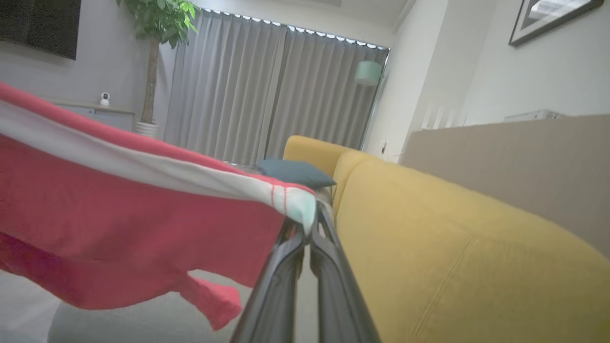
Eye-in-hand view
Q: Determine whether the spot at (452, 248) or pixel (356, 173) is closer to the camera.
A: The spot at (452, 248) is nearer the lens.
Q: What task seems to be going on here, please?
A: The gripper seems to be picking up or moving a piece of fabric in a living room.
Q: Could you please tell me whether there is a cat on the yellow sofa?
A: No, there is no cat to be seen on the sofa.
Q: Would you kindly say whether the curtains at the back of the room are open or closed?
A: Mostly closed
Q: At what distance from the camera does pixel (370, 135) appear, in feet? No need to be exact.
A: Close to 10ft.
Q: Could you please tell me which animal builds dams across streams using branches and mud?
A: Beavers build dams across streams using branches and mud.
